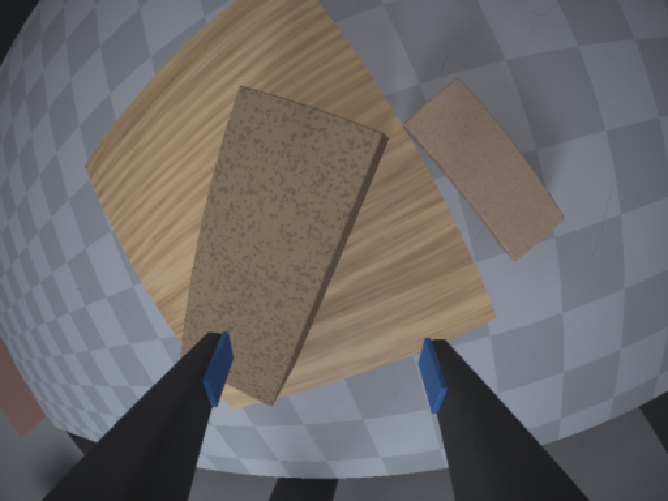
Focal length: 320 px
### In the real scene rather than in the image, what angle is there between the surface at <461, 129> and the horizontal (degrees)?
0

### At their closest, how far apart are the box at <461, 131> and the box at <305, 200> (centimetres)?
1

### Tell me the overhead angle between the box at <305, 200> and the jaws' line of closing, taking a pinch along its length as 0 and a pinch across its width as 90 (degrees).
71

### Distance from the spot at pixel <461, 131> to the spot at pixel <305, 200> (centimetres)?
9

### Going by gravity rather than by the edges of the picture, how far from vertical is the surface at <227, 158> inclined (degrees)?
90

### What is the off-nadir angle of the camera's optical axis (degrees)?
21

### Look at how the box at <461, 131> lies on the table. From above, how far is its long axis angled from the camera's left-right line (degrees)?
46

